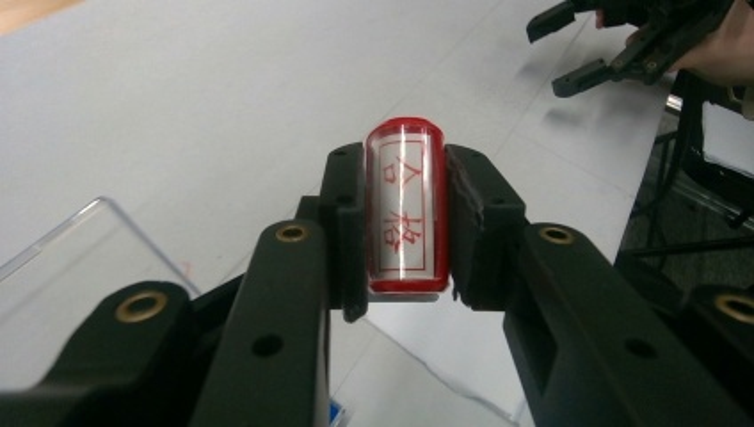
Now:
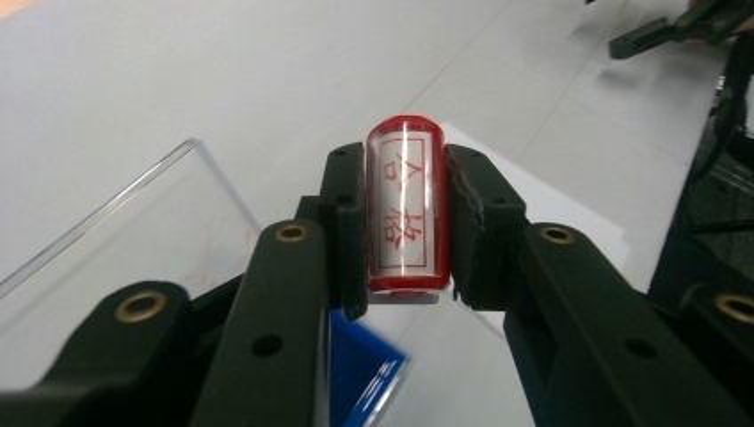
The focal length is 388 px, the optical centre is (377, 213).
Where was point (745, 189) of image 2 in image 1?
[713, 209]
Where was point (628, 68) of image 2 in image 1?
[573, 106]
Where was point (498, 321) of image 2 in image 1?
[439, 367]
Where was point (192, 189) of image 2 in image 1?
[129, 236]
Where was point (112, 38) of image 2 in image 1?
[59, 80]
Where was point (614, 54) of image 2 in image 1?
[558, 93]
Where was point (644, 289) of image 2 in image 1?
hidden
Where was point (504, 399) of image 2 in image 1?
out of view
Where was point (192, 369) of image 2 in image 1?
on the gripper
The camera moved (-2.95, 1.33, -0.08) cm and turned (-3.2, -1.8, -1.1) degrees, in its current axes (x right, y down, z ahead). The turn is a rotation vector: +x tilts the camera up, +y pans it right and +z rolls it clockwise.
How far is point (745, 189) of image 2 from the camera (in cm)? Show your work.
Same point in image 1: (713, 209)
Lens distortion: small
Corrected for the turn = (713, 209) rotated by (3.2, 1.8, 1.1) degrees = (736, 194)
Disparity in x = 736 - 745 = -9 px, too small to triangulate
Estimated depth: about 114.1 cm
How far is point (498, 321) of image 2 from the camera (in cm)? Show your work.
Same point in image 1: (439, 367)
Lens distortion: small
Corrected for the turn = (439, 367) rotated by (3.2, 1.8, 1.1) degrees = (447, 344)
Disparity in x = 447 - 498 = -51 px
Pixels from centre = 447 - 377 = 70 px
Depth = (focal length * move right - pixels from centre * move ahead) / disparity = (388 * (-2.95) - 70 * (-0.08)) / (-51) = (-1144.6 - (-5.6)) / (-51) = -1139 / (-51) = 22.3 cm
